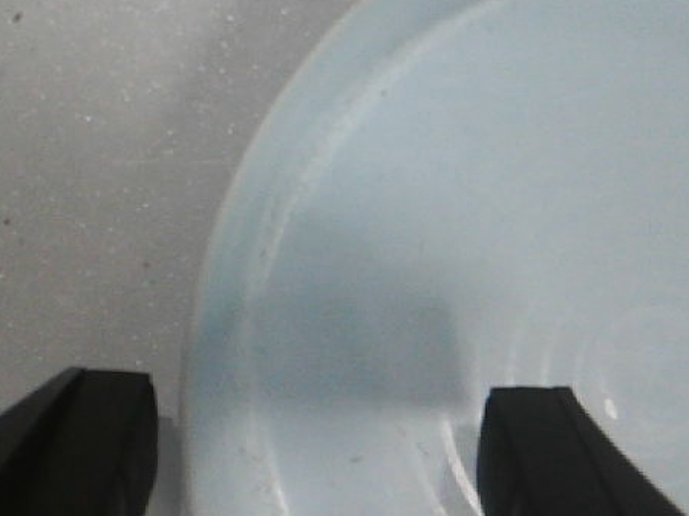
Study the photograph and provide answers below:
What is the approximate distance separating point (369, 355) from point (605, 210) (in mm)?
54

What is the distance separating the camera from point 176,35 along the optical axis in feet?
0.44

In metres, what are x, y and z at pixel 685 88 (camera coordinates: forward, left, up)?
(0.149, -0.066, 0.033)

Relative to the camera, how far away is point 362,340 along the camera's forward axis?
14.2cm

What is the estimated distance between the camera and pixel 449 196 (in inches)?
5.61

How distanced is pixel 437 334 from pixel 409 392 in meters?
0.01

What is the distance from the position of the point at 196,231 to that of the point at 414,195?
4.1 cm

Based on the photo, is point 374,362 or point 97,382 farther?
point 374,362

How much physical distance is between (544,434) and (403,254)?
5.1 centimetres

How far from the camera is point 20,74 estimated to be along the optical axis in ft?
0.42

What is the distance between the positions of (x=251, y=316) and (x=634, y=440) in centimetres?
8.0

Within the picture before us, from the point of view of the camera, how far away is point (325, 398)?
14.1 cm

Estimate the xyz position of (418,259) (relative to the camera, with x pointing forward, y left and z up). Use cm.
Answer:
(14.2, -1.4, 0.0)

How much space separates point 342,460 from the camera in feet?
0.47

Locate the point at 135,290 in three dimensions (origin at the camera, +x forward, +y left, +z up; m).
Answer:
(0.135, 0.038, -0.006)

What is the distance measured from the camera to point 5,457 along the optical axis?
0.275 feet

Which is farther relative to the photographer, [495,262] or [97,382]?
[495,262]

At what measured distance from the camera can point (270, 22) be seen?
0.445 feet

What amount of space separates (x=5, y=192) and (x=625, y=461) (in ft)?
0.35

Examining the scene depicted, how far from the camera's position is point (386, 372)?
0.14 m
